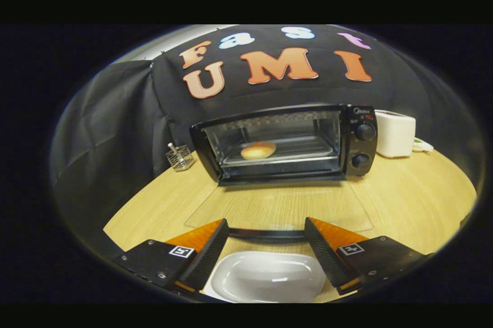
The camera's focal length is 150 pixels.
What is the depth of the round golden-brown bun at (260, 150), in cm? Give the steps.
True size ~ 8.8 cm
Edges: (240, 152), (275, 149)
Apparent size = sqrt((275 - 240)**2 + (152 - 149)**2) = 35 px
Depth = focal length * true size / apparent size = 150 * 8.8 / 35 = 37.7 cm
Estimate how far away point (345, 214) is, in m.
0.23
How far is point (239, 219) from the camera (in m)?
0.27
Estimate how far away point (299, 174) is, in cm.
32.4
